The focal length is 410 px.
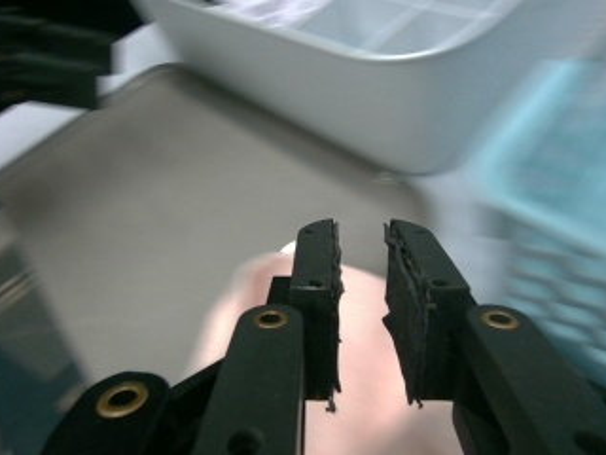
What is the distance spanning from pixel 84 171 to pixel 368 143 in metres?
0.219

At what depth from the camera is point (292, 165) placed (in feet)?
0.842

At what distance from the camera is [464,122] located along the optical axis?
20.1 centimetres

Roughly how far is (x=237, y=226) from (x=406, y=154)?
0.102m

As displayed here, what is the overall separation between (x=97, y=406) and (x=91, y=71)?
208 mm

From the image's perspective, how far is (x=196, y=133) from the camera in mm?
305

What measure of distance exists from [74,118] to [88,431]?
370 millimetres

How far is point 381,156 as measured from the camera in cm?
22.3

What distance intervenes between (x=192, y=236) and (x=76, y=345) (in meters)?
0.082

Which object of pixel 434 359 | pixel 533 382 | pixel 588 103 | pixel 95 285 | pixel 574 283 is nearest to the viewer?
pixel 533 382

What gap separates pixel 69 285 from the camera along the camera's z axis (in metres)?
0.249

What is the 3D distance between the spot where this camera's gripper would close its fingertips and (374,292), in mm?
79

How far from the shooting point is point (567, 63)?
129 millimetres

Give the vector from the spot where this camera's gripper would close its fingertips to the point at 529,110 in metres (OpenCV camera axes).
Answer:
(0.055, -0.043, 0.012)

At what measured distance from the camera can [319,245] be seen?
0.092m

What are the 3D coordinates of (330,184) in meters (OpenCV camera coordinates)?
(0.016, -0.025, 0.238)

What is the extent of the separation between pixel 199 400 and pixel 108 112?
352 millimetres

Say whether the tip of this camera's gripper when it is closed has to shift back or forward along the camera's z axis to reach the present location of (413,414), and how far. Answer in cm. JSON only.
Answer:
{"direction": "forward", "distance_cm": 4.3}

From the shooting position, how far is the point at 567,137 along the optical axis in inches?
5.70

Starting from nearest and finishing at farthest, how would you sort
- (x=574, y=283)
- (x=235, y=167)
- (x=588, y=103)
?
(x=574, y=283) < (x=588, y=103) < (x=235, y=167)

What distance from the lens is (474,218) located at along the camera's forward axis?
19.9 cm

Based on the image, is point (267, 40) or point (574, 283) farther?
point (267, 40)

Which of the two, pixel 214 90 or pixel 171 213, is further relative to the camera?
pixel 214 90

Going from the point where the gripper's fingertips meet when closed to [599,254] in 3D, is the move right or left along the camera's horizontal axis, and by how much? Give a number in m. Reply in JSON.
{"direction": "right", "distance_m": 0.055}

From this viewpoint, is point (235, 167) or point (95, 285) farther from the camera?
point (235, 167)

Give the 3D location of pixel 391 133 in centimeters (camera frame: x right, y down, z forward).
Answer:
(4.4, -4.6, 20.2)

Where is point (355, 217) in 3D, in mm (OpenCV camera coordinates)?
(28, -6, 219)
